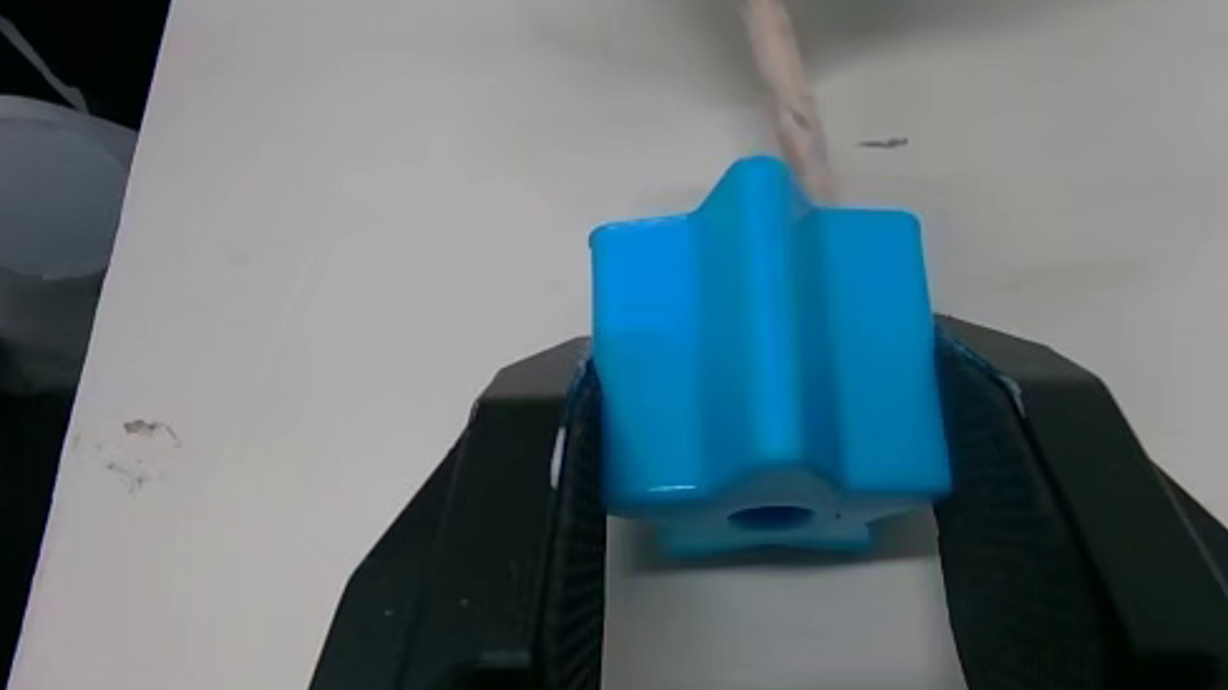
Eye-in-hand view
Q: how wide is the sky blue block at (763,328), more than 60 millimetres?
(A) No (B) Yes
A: (A)
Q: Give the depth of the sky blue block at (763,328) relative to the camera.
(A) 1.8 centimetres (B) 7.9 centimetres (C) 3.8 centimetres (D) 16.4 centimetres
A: (B)
